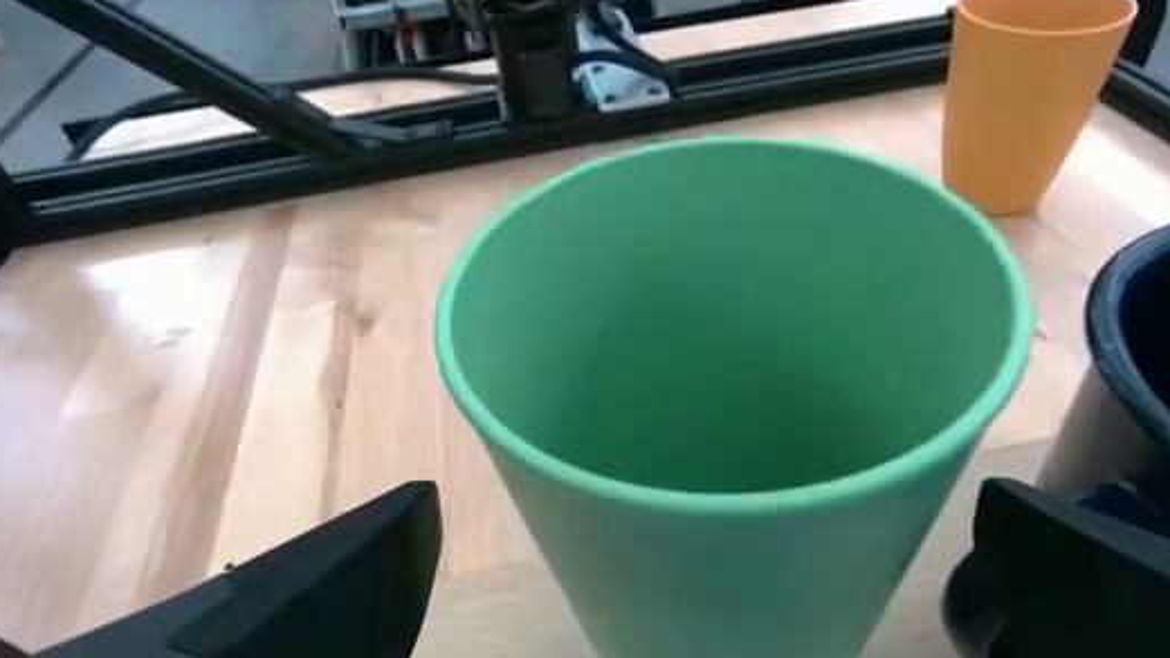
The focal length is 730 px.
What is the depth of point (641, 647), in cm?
12.2
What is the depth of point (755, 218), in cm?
14.4
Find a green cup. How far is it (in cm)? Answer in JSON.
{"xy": [735, 313], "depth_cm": 15.6}
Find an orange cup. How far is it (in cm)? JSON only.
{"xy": [1040, 104], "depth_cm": 34.7}
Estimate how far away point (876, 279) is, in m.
0.14
